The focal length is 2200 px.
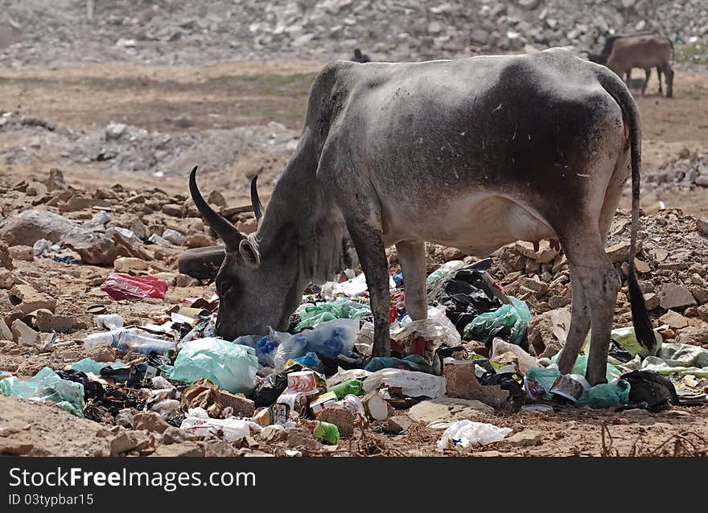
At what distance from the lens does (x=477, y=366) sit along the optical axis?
13812 mm

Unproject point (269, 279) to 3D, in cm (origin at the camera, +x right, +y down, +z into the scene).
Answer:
(-60, 16, 1581)

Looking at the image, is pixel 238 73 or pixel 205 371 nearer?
pixel 205 371

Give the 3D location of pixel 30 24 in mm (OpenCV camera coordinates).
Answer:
(-10208, -7335, 69562)

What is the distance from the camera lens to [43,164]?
36812mm

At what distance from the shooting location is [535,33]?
2378 inches

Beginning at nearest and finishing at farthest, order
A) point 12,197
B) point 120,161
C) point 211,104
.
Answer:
point 12,197, point 120,161, point 211,104

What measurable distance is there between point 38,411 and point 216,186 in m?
22.3

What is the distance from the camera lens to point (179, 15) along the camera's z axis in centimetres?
6875

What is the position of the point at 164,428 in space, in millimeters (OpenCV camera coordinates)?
(-963, 877, 11187)

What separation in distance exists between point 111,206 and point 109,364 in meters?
12.3

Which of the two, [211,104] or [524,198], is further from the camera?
[211,104]

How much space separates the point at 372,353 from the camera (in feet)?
48.1

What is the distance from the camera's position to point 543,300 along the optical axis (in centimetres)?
1745

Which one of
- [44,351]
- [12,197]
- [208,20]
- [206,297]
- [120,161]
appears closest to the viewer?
[44,351]

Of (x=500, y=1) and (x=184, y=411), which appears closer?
(x=184, y=411)

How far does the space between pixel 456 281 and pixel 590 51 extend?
4397 cm

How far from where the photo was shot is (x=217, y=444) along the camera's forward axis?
10.4m

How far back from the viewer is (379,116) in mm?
14273

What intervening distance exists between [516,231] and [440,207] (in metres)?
0.61

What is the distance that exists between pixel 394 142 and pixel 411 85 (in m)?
0.43

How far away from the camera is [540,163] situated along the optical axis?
12.5 metres
